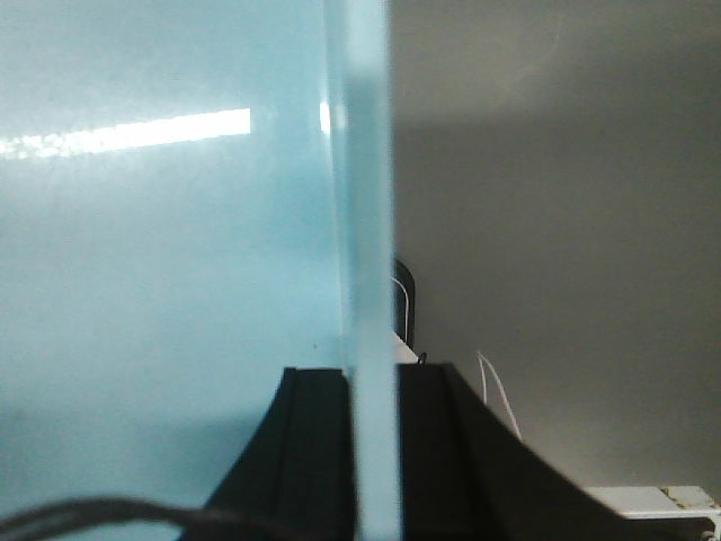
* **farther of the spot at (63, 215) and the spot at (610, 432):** the spot at (610, 432)
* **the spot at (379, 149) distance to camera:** 8.4 centimeters
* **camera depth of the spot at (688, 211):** 108.1 centimeters
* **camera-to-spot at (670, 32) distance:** 107.6 centimeters
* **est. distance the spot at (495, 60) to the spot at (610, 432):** 75.3 centimeters
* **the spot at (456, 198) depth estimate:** 106.6 centimeters
